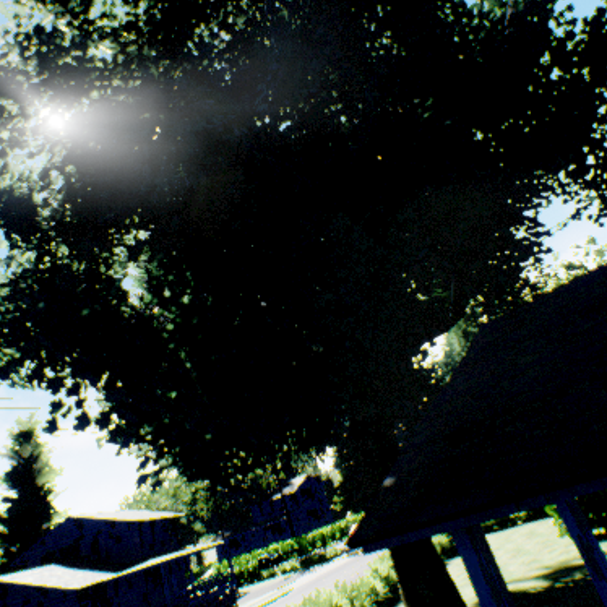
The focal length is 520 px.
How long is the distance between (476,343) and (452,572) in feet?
69.7

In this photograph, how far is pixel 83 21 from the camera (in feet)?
37.6

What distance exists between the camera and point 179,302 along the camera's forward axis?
416 inches

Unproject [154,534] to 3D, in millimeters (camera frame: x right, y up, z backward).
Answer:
(-14280, -21135, -52076)

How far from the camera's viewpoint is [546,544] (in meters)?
25.2

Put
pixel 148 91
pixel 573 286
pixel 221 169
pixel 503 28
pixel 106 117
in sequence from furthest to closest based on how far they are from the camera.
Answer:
pixel 503 28 → pixel 221 169 → pixel 106 117 → pixel 148 91 → pixel 573 286

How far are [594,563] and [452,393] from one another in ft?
7.11

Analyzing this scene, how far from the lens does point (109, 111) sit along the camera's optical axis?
11.6 metres

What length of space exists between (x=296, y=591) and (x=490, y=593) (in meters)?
38.3

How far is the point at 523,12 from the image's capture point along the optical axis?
15.4m

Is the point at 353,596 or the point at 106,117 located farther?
the point at 353,596

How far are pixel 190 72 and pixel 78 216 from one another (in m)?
4.62

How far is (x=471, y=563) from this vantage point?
4565 mm

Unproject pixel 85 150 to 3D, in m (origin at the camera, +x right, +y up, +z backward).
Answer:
(-5.24, 3.74, -11.68)

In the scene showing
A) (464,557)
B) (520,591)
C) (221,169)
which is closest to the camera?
(464,557)

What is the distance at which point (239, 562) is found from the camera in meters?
78.8

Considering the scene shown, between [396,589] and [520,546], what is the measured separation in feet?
21.4

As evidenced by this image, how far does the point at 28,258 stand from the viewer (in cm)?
1543

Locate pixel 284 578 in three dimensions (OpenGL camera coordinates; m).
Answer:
(-1.97, -24.08, -51.19)

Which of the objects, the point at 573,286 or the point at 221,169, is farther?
the point at 221,169

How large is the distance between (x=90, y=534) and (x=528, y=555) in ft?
126

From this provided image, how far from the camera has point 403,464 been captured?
5.49 metres

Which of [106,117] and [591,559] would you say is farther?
[106,117]
